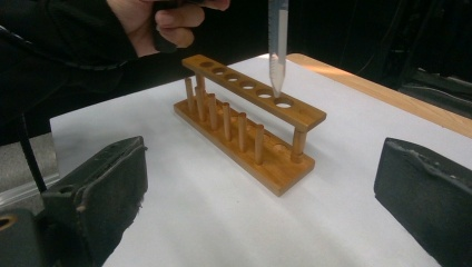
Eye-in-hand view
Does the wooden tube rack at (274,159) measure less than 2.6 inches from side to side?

no

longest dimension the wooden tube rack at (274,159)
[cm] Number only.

21.2

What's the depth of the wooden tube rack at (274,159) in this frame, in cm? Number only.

30.4

